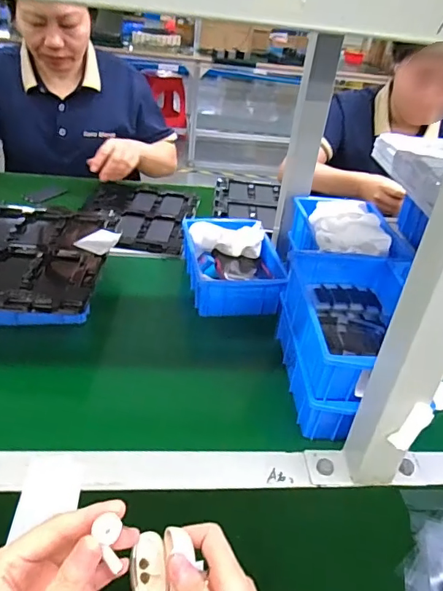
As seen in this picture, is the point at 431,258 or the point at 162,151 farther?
the point at 162,151

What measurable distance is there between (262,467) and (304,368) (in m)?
0.11

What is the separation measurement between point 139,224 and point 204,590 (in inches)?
27.46

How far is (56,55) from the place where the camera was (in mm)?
978

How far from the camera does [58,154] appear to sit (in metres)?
1.09

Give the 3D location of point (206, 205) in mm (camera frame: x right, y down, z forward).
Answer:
(-34, -206, 1081)

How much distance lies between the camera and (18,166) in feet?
3.71

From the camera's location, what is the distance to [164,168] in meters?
1.23

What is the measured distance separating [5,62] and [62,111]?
5.93 inches

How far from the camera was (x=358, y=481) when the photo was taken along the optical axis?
46.6cm

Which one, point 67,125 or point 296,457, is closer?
point 296,457

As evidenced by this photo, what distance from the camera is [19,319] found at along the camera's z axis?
61.3 centimetres

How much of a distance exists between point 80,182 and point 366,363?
854 millimetres

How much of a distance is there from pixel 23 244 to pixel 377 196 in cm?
69.7

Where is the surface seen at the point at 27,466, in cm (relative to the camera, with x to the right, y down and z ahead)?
(-18.7, 16.5, 45.6)

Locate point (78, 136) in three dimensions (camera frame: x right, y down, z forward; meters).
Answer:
(-0.330, -0.366, 1.086)

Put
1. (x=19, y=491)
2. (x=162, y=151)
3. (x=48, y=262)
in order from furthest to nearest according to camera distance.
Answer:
(x=162, y=151)
(x=48, y=262)
(x=19, y=491)

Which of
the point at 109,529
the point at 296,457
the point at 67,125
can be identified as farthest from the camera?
the point at 67,125

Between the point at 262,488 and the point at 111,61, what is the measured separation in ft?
3.30

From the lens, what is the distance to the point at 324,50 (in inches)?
26.00

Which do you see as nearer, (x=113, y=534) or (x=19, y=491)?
(x=113, y=534)

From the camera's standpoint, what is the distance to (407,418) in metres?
0.41

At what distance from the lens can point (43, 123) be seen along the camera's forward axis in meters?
1.07
